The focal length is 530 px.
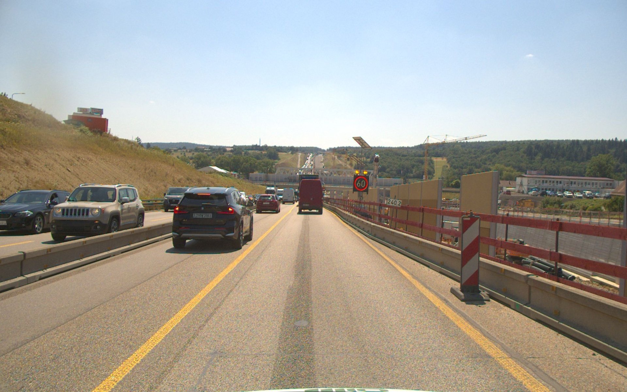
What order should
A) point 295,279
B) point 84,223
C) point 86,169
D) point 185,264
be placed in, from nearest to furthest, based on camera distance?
point 295,279, point 185,264, point 84,223, point 86,169

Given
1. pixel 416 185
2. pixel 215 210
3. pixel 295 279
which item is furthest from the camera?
pixel 416 185

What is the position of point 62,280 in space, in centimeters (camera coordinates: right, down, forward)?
(-443, 143, 911)

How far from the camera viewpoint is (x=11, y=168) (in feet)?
117

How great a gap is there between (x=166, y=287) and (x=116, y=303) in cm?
135

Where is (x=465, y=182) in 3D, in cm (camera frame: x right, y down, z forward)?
(776, -53, 2794)

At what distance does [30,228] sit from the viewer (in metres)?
17.9

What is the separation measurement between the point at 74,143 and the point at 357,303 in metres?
56.2

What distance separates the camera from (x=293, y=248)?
48.2 feet

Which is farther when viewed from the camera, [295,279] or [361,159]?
[361,159]

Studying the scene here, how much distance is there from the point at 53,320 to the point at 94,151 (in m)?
58.4

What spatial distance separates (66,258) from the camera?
32.7ft

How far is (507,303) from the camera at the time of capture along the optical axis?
762 cm

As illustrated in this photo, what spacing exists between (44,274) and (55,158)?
135ft

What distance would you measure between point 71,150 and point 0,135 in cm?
1305

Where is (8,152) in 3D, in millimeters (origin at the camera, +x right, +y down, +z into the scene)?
(-22732, -2836, 38659)

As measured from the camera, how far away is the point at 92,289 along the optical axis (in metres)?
8.19

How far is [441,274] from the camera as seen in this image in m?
10.3

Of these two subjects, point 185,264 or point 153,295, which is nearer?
point 153,295

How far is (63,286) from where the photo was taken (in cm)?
849

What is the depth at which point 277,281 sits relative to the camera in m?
9.14

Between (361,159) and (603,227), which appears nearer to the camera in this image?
(603,227)

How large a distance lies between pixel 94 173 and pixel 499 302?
49.1 metres
